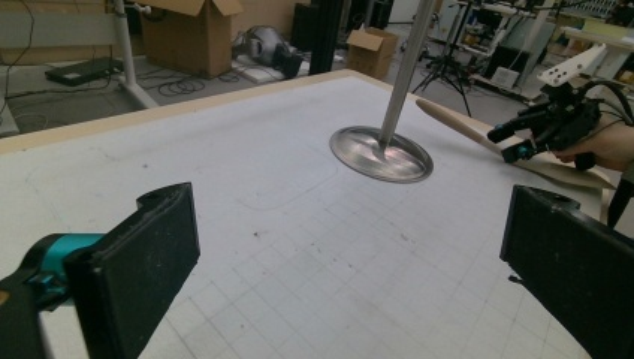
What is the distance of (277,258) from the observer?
28.0 centimetres

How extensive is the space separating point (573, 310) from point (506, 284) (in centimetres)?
27.0

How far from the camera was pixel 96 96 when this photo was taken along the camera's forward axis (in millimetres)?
1780

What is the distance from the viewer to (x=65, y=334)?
0.200 meters

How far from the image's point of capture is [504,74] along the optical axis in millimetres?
3261

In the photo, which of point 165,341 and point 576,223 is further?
point 165,341

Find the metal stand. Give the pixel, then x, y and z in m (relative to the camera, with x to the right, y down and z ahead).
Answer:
(382, 153), at (0.091, -0.037, 0.457)

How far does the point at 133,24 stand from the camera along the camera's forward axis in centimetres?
219.9

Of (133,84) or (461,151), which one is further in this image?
(133,84)

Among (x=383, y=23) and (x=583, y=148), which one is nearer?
(x=583, y=148)

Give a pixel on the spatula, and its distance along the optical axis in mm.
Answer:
(464, 127), 564 mm

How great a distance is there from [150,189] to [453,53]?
382.5 cm

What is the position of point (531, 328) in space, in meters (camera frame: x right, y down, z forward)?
(0.177, 0.123, 0.266)

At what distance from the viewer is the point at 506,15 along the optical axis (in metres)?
3.287

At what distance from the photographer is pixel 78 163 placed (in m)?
0.335

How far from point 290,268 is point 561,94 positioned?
0.437 m

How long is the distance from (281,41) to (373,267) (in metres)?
2.568

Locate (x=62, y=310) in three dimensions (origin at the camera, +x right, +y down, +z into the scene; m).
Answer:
(-0.168, 0.086, 0.212)

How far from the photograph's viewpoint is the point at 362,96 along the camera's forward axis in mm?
664
